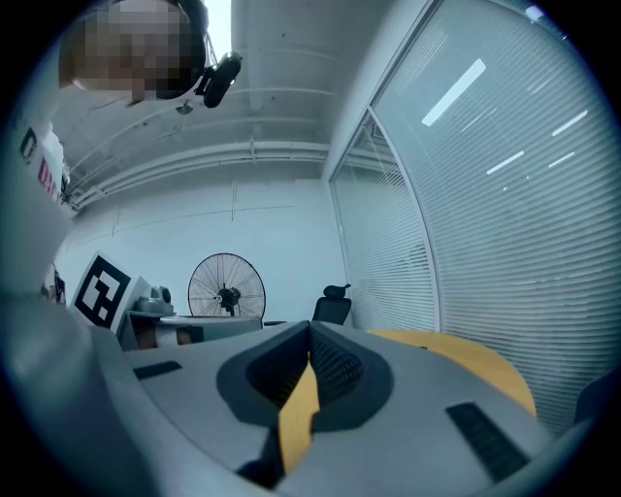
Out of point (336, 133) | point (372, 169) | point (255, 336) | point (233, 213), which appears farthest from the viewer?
point (233, 213)

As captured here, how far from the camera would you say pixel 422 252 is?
728mm

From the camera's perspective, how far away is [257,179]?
2.038 m

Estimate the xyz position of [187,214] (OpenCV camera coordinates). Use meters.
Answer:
(-1.838, -0.488, 1.716)

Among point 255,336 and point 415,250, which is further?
point 415,250

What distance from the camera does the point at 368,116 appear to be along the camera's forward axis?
3.183 feet

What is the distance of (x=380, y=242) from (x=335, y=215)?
0.904 m

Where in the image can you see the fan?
(226, 286)

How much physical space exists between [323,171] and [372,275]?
1708 millimetres

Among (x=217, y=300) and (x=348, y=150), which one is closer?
(x=217, y=300)

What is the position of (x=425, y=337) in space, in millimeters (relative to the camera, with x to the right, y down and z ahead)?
(593, 477, 583)

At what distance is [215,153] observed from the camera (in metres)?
1.503

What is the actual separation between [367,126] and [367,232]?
96.8 centimetres

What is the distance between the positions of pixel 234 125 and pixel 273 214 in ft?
5.696

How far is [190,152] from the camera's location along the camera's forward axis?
1336 mm

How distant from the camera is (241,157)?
1.627m

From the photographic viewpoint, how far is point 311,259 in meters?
1.861

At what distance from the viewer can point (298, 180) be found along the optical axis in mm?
2147
